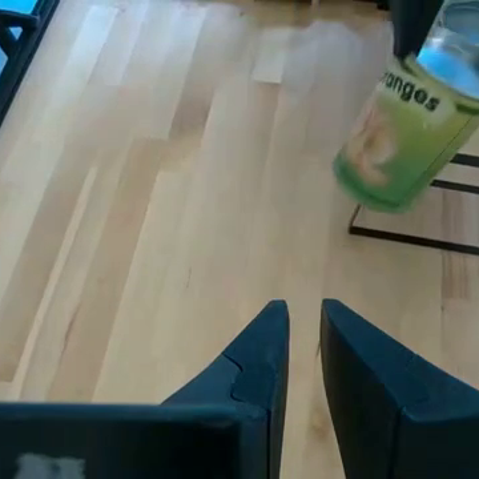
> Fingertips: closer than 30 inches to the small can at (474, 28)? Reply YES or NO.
YES
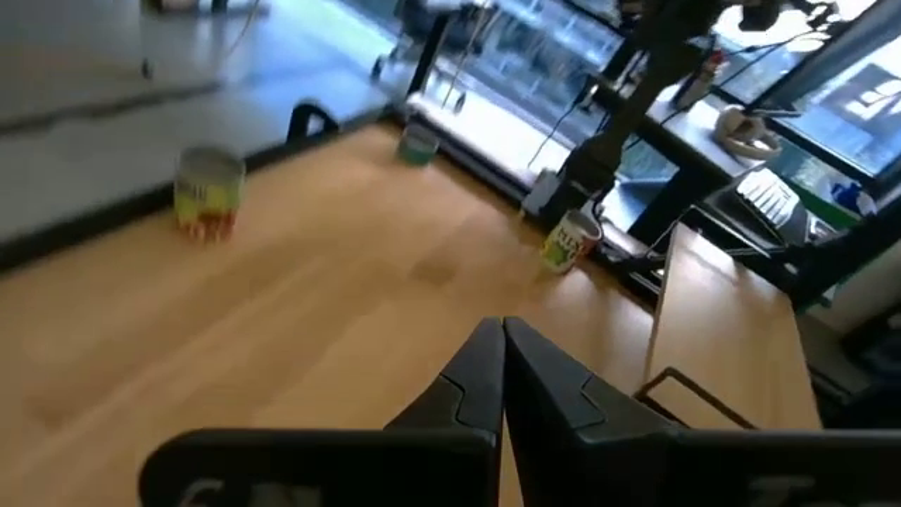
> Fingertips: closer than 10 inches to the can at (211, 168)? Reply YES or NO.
NO
